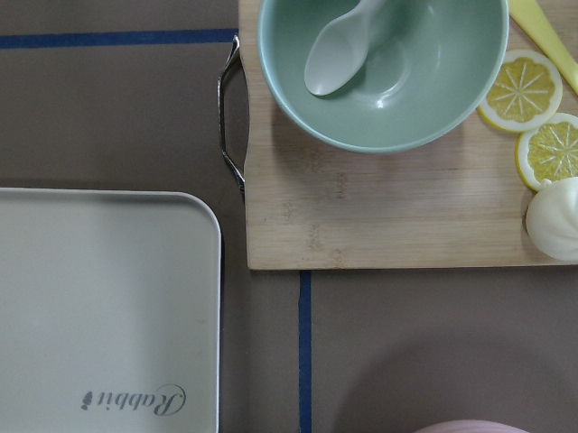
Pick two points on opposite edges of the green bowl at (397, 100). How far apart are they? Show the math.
True span ≈ 12.8 cm
Edge pixels: (265, 76), (496, 76)
Span in the image = 496 − 265 = 231 px
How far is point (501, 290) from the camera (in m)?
0.323
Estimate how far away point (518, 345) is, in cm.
32.6
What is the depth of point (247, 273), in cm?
33.3
